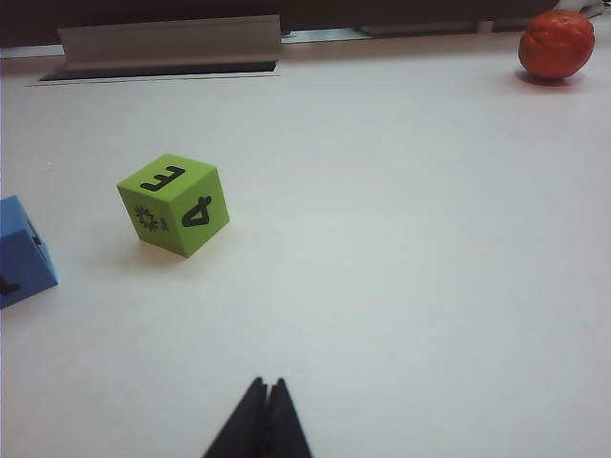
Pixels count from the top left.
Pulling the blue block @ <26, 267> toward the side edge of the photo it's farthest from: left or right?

right

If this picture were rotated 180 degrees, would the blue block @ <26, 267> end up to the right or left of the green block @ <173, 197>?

right

